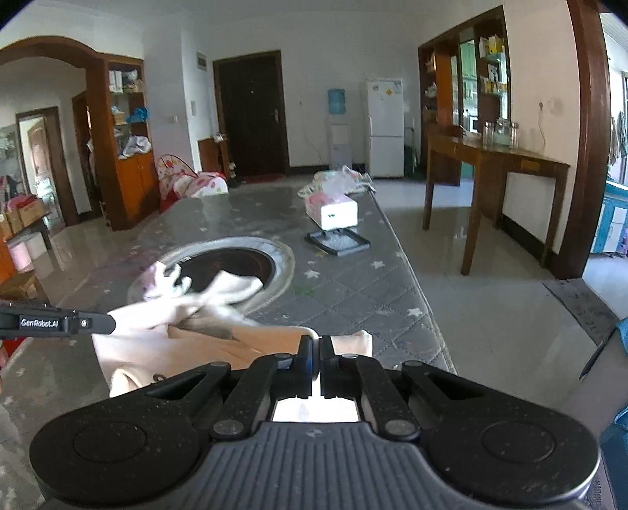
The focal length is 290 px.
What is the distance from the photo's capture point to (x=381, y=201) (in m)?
2.959

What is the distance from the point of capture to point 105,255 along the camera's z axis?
234.9 cm

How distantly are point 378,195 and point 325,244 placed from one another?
2796 millimetres

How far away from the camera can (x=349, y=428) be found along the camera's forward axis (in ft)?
0.181

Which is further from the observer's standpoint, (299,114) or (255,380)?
(299,114)

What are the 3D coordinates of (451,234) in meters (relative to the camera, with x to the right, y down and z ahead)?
(1.127, -0.296, 2.170)

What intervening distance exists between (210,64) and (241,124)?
1126mm

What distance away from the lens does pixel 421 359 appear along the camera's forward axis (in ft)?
0.971

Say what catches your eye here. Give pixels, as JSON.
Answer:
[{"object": "garment", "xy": [164, 345]}, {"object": "wooden side table", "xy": [495, 176]}]

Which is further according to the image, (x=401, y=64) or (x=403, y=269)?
(x=401, y=64)

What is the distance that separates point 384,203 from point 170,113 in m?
2.842

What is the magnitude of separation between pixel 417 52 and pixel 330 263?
14.687 ft

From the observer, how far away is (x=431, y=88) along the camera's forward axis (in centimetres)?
326.1

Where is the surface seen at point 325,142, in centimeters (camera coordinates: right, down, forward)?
(18.8, -190.1, 401.8)

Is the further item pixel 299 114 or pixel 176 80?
pixel 299 114

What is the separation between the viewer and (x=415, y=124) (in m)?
3.697

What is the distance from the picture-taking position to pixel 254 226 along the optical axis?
26.76 inches

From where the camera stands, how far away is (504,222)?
212.0 centimetres
